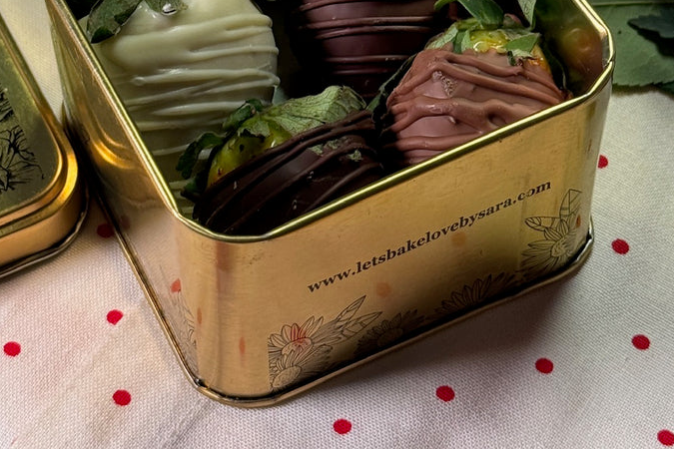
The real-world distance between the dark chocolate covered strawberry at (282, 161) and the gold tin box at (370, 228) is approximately 0.021 m.
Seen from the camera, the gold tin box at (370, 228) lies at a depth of 0.417 m.
